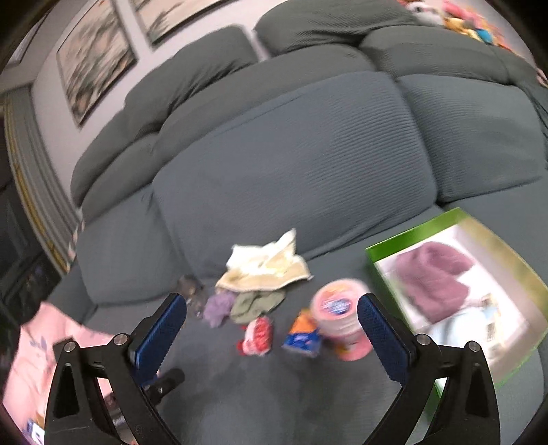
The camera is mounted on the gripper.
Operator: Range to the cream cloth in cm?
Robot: 41.9 centimeters
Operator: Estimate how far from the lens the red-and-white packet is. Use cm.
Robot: 29.1 centimeters
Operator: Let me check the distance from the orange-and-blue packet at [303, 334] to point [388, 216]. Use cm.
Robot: 29.5 centimeters
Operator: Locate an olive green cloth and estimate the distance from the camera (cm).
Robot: [257, 303], 37.4 centimeters
